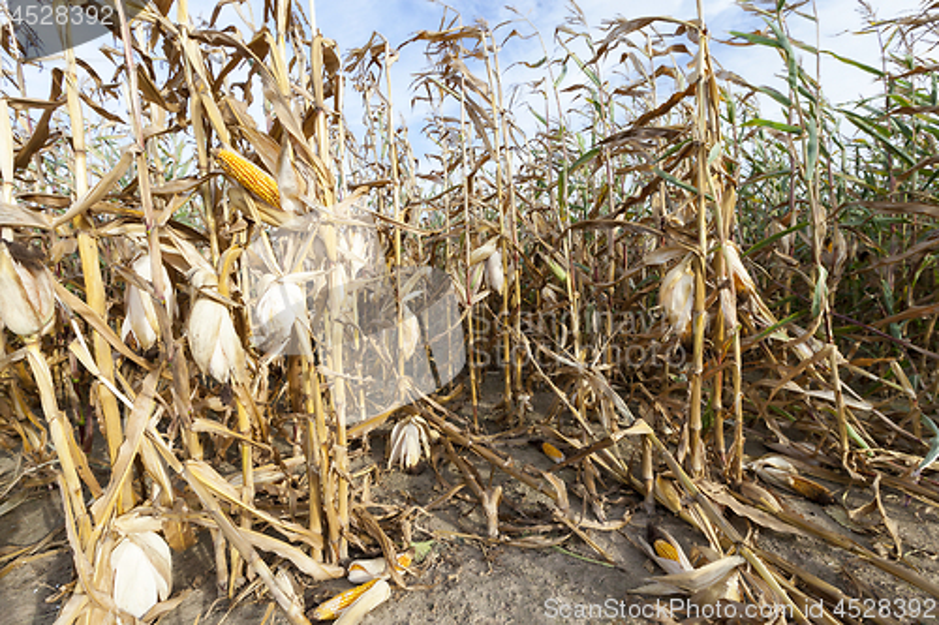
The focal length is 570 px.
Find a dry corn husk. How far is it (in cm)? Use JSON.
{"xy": [215, 336], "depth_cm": 112.8}
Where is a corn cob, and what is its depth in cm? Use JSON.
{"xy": [250, 177], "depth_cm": 107.6}
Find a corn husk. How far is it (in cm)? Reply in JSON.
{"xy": [145, 306], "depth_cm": 121.0}
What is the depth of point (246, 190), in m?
1.108
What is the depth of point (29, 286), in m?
0.995
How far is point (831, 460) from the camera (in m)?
1.727
